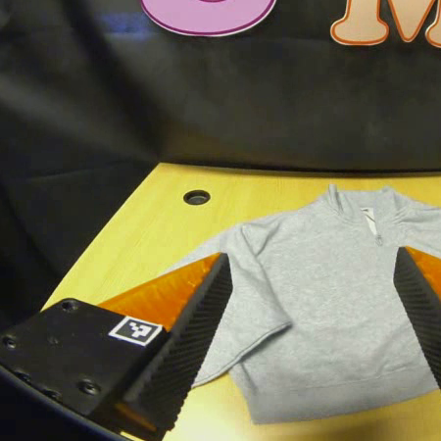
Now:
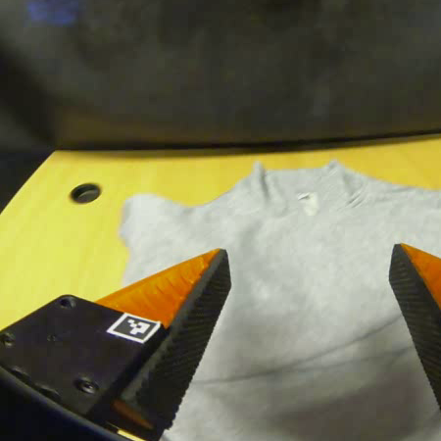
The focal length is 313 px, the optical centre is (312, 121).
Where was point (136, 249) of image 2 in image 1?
[245, 237]
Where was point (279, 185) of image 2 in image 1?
[348, 201]
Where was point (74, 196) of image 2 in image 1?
[187, 199]
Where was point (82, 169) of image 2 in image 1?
[191, 178]
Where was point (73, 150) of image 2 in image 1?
[179, 163]
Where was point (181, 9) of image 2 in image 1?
[285, 69]
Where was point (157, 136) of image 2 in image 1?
[255, 159]
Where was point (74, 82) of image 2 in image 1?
[193, 113]
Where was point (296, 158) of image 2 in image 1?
[359, 182]
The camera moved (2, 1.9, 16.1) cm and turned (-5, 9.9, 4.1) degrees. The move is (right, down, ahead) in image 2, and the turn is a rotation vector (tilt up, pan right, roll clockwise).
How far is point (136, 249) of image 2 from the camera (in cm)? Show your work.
Match in image 1: (245, 237)
Lens distortion: too large to triangulate
Estimated depth ≈ 25.6 cm
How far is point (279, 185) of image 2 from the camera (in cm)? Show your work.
Match in image 1: (348, 201)
Lens distortion: too large to triangulate
Estimated depth ≈ 39.0 cm
